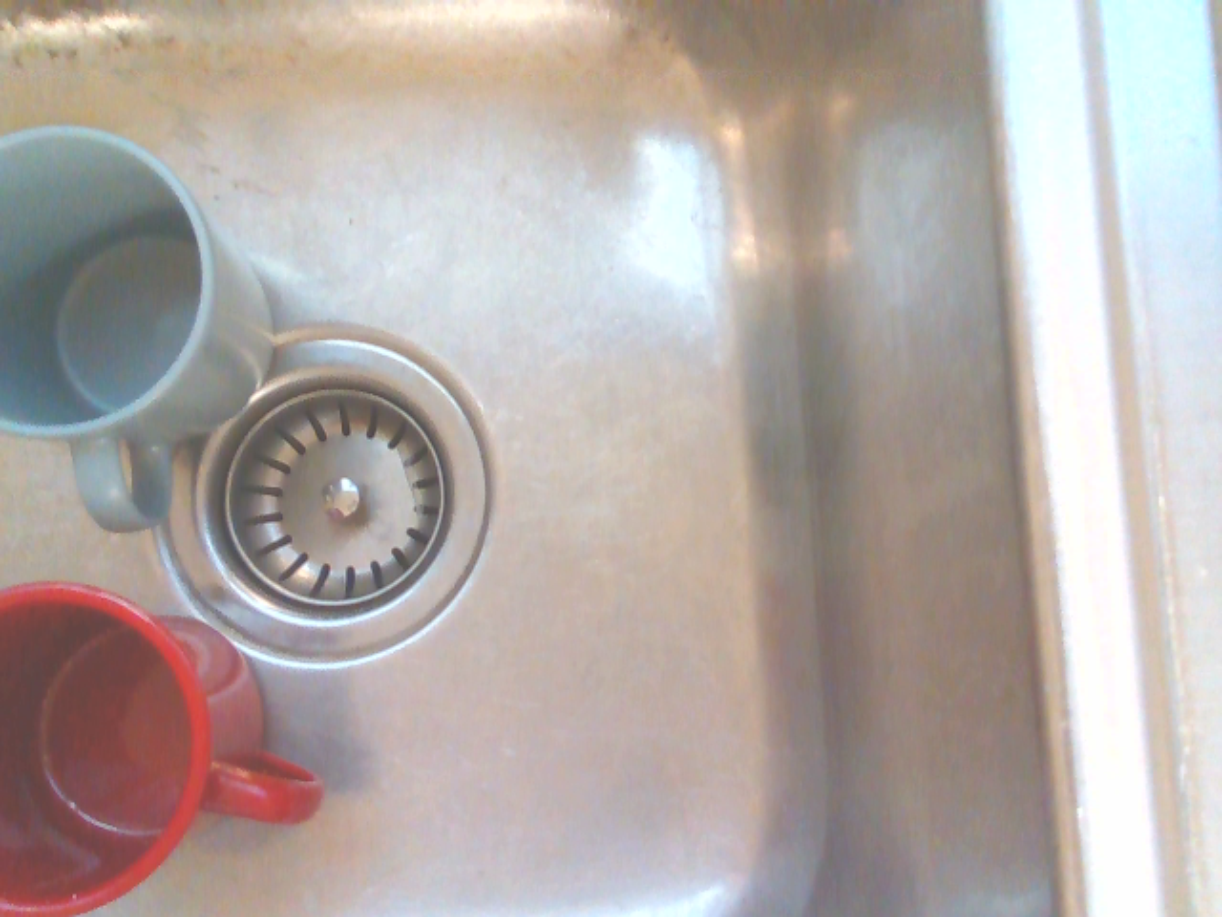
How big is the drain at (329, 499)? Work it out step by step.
True size ≈ 7.2 cm
Edges: (226, 499), (443, 499)
Size in pixels = 443 − 226 = 217 px
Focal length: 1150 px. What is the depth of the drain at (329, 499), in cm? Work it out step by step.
Distance = focal length × true size ÷ size in pixels = 1150 × 7.2 ÷ 217 = 38.2 cm
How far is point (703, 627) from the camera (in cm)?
38.9
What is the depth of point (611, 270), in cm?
39.7
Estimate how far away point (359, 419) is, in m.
0.391
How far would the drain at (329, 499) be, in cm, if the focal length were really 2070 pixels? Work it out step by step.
Distance = focal length × true size ÷ size in pixels = 2070 × 7.2 ÷ 217 = 68.7 cm
